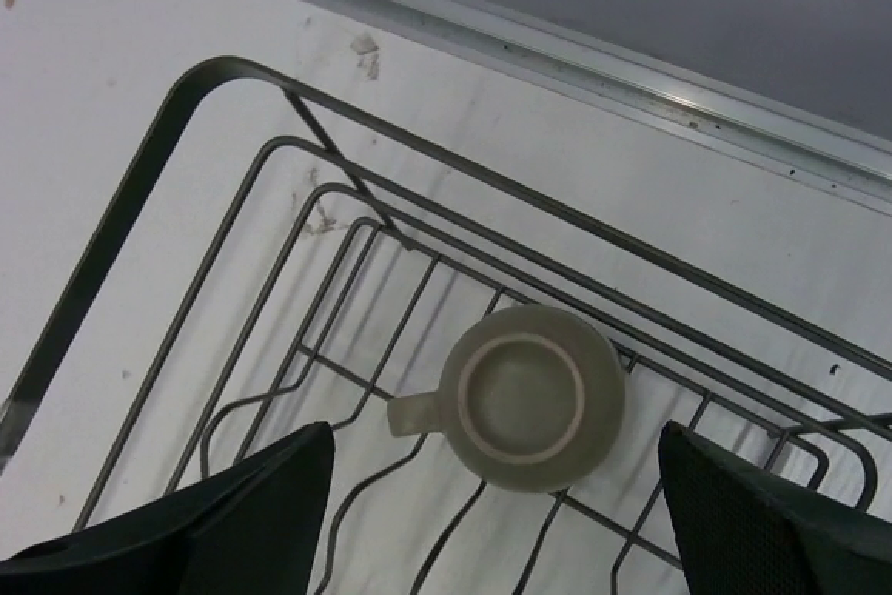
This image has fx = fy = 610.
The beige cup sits 37 mm from the gripper's fingertips.
